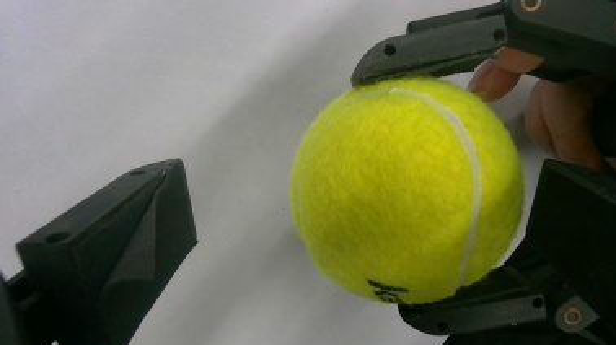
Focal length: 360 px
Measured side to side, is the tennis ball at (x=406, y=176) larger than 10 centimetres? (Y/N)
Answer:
N
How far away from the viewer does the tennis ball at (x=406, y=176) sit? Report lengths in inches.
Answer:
Depth: 3.6 inches.
